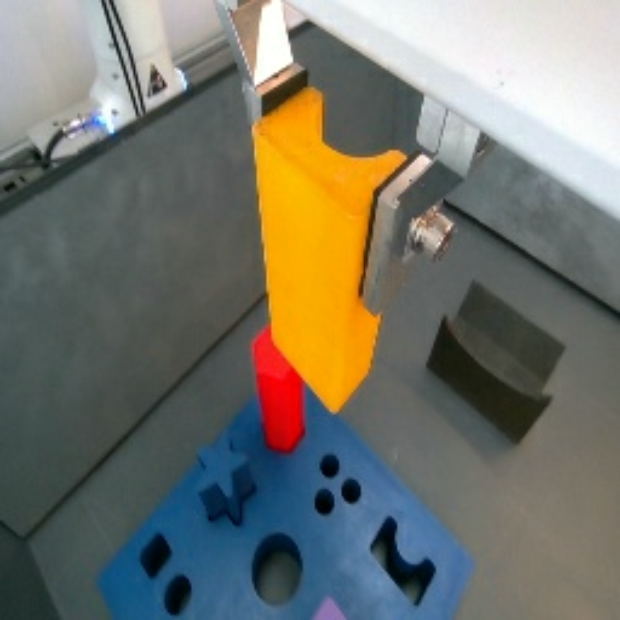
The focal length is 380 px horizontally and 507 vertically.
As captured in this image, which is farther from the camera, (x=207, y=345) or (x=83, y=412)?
(x=207, y=345)

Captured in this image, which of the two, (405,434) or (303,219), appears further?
(405,434)

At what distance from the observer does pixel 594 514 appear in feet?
1.270

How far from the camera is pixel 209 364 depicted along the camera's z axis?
18.72 inches

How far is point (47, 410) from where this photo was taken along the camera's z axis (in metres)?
0.382

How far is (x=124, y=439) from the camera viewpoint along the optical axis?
1.405ft

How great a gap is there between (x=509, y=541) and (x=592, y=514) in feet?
0.306

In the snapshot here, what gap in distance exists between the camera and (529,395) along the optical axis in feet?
1.247

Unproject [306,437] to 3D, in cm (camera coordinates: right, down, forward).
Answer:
(0.4, 9.3, 37.7)

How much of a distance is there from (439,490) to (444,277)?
23.9cm

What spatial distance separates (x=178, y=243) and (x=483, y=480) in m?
0.401

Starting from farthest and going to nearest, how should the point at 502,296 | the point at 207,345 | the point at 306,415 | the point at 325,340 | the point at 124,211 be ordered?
the point at 502,296
the point at 207,345
the point at 124,211
the point at 306,415
the point at 325,340

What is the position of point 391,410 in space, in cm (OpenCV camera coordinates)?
(10.4, 8.6, 44.5)

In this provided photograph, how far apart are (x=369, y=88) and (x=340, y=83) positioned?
0.061m

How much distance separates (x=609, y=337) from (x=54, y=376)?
668 millimetres

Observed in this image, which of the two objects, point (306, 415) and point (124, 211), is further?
point (124, 211)

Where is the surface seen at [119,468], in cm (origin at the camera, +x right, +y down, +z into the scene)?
(-20.0, 12.8, 41.2)

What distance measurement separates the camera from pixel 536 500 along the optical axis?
0.395 meters

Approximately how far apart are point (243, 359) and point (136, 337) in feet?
0.415

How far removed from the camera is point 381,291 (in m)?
0.127

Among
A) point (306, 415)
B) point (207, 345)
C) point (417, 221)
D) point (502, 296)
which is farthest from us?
point (502, 296)

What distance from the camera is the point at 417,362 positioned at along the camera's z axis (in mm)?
477

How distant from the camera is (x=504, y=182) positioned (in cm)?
57.2
